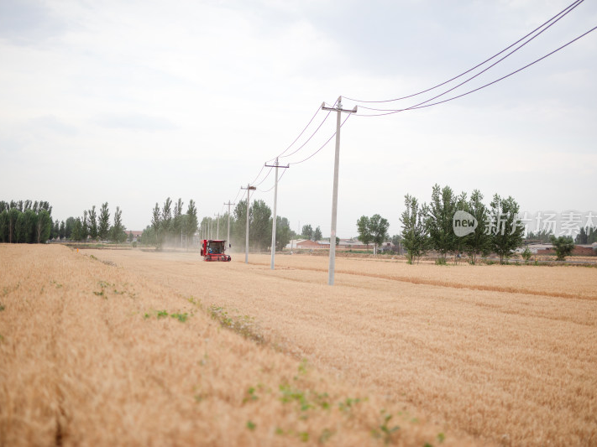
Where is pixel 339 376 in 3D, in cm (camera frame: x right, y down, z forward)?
(73, 271, 632)

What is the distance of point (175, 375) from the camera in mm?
3617

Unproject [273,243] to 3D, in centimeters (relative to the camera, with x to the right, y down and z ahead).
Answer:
(-281, 229, 4020)

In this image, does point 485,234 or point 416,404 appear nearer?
point 416,404

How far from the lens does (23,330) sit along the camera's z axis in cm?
519

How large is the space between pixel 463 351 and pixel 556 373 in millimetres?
1879

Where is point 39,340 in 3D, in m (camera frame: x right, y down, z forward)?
(-3.38, 1.52, 4.70)

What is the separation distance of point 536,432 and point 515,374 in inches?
97.0

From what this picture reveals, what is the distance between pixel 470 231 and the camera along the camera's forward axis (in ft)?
201

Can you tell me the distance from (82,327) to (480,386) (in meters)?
6.95

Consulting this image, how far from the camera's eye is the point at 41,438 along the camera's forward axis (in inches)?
98.6

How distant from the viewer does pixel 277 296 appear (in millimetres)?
16731

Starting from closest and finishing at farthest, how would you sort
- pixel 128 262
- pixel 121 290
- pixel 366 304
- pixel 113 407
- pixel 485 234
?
pixel 113 407 < pixel 121 290 < pixel 366 304 < pixel 128 262 < pixel 485 234

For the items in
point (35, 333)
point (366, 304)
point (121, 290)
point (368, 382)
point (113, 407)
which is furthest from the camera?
point (366, 304)

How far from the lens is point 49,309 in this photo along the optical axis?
6509mm

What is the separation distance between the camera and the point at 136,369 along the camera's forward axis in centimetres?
373

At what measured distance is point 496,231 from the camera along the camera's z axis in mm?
62690

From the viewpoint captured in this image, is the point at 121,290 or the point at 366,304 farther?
the point at 366,304

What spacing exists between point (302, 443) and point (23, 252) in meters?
49.1

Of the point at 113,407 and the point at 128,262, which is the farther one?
the point at 128,262

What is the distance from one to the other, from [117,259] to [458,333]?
44891 millimetres

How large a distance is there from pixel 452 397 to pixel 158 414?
5.25 m

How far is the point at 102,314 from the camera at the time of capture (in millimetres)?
6461
